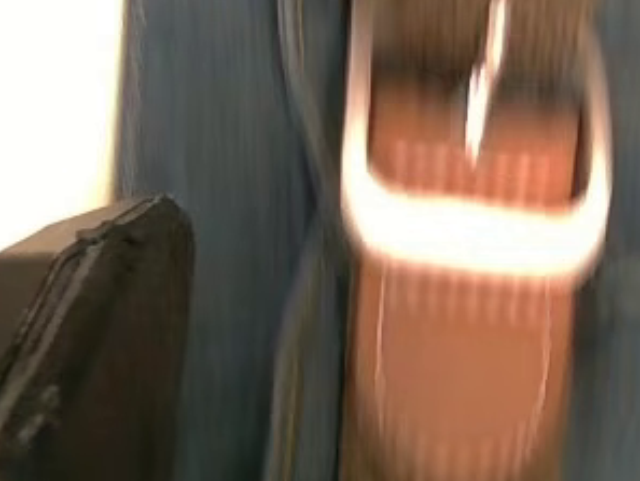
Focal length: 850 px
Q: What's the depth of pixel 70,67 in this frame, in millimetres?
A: 156 mm
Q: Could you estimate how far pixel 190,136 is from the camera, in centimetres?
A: 14.7 cm
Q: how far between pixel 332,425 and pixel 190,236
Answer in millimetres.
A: 39 mm
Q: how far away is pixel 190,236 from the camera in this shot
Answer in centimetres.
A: 10.3 cm
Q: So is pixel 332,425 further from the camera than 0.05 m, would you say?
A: yes
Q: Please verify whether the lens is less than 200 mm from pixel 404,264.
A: yes
